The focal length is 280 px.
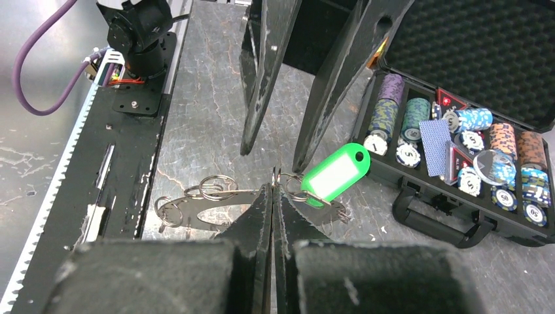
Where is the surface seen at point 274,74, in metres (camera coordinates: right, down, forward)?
(-0.001, -0.039, 0.134)

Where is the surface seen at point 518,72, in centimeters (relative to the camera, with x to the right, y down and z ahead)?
(44.6, -15.7, 51.6)

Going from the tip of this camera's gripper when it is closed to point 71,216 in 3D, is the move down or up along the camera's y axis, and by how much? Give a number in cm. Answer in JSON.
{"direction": "down", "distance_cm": 6.1}

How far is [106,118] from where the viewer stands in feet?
1.461

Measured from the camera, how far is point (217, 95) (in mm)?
504

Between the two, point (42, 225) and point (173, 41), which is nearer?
point (42, 225)

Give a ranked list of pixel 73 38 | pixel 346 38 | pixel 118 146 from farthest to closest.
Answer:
pixel 73 38, pixel 118 146, pixel 346 38

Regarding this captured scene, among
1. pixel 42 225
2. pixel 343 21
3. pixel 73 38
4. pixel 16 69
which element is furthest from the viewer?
pixel 73 38

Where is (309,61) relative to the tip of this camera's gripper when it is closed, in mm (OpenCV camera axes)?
(24, -80, 35)

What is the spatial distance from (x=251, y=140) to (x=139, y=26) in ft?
1.120

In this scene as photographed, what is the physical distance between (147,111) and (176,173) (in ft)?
0.384

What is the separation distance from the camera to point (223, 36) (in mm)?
576

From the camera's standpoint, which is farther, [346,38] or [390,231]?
[390,231]

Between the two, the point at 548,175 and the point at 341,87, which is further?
the point at 548,175

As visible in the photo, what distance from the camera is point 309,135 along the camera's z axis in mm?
142

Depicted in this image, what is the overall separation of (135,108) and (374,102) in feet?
1.294

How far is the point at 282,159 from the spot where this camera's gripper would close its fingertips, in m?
0.314

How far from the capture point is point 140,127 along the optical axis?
44.9 centimetres

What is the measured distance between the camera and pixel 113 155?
0.420m

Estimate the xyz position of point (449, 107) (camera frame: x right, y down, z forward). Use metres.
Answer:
(0.308, -0.090, 0.500)

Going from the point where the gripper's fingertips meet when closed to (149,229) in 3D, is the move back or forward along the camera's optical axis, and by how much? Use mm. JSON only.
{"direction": "forward", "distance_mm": 233}

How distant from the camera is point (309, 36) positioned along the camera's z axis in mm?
171

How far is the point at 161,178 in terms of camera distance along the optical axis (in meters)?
0.418

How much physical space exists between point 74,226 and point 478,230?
1.841ft

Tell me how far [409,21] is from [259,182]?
408mm

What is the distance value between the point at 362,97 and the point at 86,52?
1.692ft

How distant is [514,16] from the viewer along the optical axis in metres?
0.499
